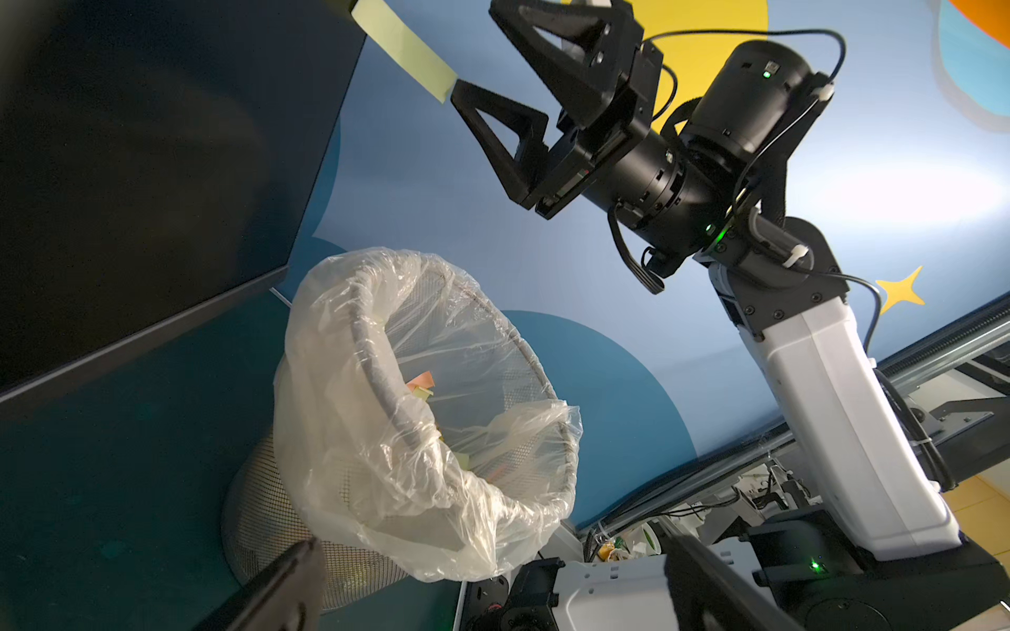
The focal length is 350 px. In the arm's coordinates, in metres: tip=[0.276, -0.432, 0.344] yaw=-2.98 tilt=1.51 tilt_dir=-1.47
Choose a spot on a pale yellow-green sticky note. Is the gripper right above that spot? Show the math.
Pale yellow-green sticky note: pixel (380, 22)
Spot straight below the gripper: below the picture
Offset right in the picture ≈ -0.138 m
Offset up in the picture ≈ 0.209 m
Picture right, in the arm's axes = (cos(yaw), sin(yaw)) = (cos(-2.98), sin(-2.98)) = (-0.987, -0.161)
Picture up, in the arm's axes = (-sin(yaw), cos(yaw)) = (0.161, -0.987)
Move = offset right × picture right + offset up × picture up = -0.138 × (-0.987, -0.161) + 0.209 × (0.161, -0.987) = (0.170, -0.184) m
Goal = tip + move = (0.276, -0.432) + (0.170, -0.184) = (0.446, -0.616) m
Distance to move = √(0.170² + (-0.184)²) = 0.251 m
Lined up (within 0.02 m)? 0.251 ≥ 0.02, so no
